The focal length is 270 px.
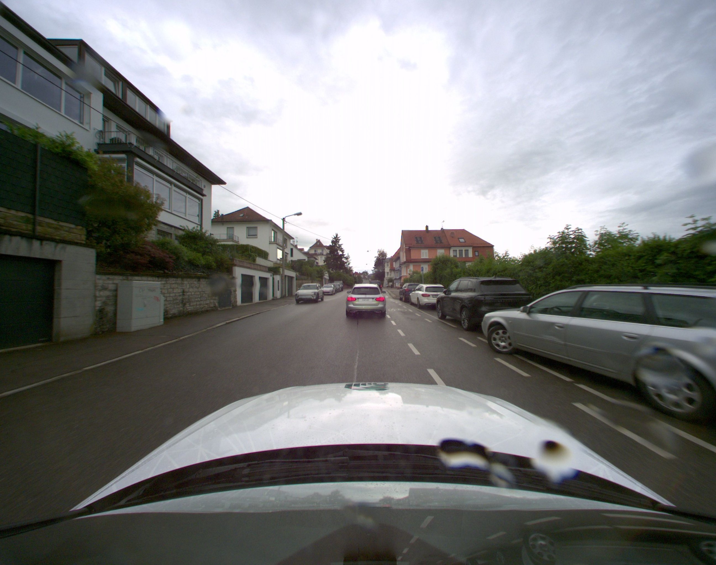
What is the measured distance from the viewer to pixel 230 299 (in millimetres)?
16637

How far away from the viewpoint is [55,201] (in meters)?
7.51

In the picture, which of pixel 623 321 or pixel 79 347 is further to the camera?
pixel 79 347

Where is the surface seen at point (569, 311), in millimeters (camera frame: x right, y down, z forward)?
(3238, 473, 4199)

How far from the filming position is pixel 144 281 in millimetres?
10106

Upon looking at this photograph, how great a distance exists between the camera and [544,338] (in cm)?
455

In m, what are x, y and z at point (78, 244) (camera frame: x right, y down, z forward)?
(-8.26, -1.03, 7.77)

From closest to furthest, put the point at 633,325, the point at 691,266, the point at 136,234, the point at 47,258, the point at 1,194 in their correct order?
the point at 633,325
the point at 691,266
the point at 1,194
the point at 47,258
the point at 136,234

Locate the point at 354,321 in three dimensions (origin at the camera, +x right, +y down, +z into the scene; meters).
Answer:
(-0.33, 1.58, 10.47)

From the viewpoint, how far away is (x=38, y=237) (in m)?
6.79

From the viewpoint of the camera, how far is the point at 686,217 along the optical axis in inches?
227

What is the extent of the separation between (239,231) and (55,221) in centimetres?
3539

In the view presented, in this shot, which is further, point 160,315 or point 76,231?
point 160,315

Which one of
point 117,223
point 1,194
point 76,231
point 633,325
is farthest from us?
point 117,223

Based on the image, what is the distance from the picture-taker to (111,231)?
8.93 metres

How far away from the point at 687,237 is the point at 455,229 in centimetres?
5612

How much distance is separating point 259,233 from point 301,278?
1106 cm

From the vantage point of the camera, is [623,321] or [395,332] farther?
[395,332]

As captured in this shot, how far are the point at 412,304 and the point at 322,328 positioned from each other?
10.7 m

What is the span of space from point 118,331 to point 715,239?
15.7 meters

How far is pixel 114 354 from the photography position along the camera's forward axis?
6.38 metres

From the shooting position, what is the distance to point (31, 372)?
5120mm

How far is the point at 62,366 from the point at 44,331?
285 centimetres
